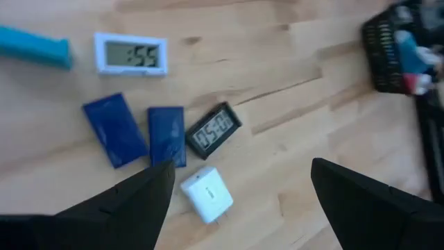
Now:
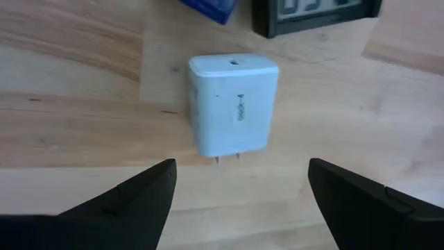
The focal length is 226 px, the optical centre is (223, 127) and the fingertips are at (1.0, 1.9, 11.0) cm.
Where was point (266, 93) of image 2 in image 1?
[216, 180]
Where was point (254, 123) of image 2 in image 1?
[220, 195]
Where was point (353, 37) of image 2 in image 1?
[242, 132]
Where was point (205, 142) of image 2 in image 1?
[204, 215]
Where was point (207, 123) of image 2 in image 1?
[200, 207]
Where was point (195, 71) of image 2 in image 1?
[183, 189]
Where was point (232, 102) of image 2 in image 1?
[205, 192]
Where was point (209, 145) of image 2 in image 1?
[207, 216]
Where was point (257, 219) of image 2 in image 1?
out of view
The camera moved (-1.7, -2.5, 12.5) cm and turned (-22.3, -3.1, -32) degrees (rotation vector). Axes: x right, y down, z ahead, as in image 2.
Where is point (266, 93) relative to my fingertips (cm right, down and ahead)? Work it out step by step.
In image 1: (216, 180)
Lens distortion: small
Corrected for the turn = (216, 180) rotated by (22.3, 3.1, 32) degrees = (225, 87)
Disparity in x = 225 − 266 = -41 px
Pixels from centre = 225 − 223 = 2 px
Depth = (focal length × move right − pixels from centre × move ahead) ÷ disparity = (226 × (-1.7) − 2 × 12.5) ÷ (-41) = (-384.2 − 25) ÷ (-41) = -409.2 ÷ (-41) = 10.0 cm
Right of the camera = (x − centre x) × depth ÷ focal length = (266 − 223) × 10.0 ÷ 226 = 1.9 cm
Down from the camera = (y − centre y) × depth ÷ focal length = (93 − 127) × 10.0 ÷ 226 = -1.5 cm
Offset = (right, down, depth) − fingertips = (1.9, -1.5, 10.0) − (1.0, 1.9, 11.0) = (0.9, -3.4, -1.0) cm
Between the fingers? no
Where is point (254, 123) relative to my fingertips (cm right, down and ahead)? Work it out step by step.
In image 1: (220, 195)
Lens distortion: small
Corrected for the turn = (220, 195) rotated by (22.3, 3.1, 32) degrees = (221, 101)
Disparity in x = 221 − 254 = -33 px
Pixels from centre = 221 − 223 = -2 px
Depth = (focal length × move right − pixels from centre × move ahead) ÷ disparity = (226 × (-1.7) − (-2) × 12.5) ÷ (-33) = (-384.2 − (-25)) ÷ (-33) = -359.2 ÷ (-33) = 10.9 cm
Right of the camera = (x − centre x) × depth ÷ focal length = (254 − 223) × 10.9 ÷ 226 = 1.5 cm
Down from the camera = (y − centre y) × depth ÷ focal length = (123 − 127) × 10.9 ÷ 226 = -0.2 cm
Offset = (right, down, depth) − fingertips = (1.5, -0.2, 10.9) − (1.0, 1.9, 11.0) = (0.5, -2.1, -0.1) cm
Between the fingers? no
